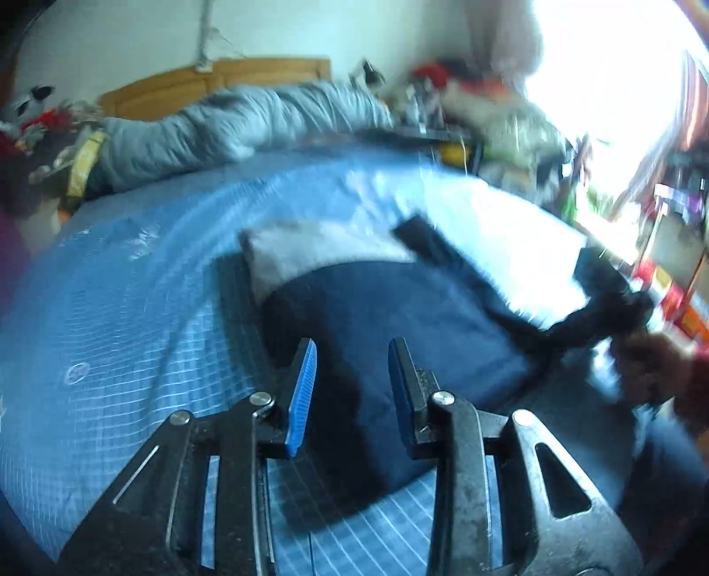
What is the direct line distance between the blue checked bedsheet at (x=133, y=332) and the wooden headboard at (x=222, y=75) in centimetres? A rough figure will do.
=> 165
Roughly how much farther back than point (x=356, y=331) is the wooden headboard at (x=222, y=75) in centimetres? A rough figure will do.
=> 89
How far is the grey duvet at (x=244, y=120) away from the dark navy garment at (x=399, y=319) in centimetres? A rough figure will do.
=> 107
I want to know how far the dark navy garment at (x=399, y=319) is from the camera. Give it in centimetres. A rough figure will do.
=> 27
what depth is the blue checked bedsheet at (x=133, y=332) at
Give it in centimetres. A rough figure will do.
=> 27
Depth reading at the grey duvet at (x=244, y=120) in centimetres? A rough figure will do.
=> 91
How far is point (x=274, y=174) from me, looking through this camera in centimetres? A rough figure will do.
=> 84
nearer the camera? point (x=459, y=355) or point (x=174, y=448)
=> point (x=174, y=448)
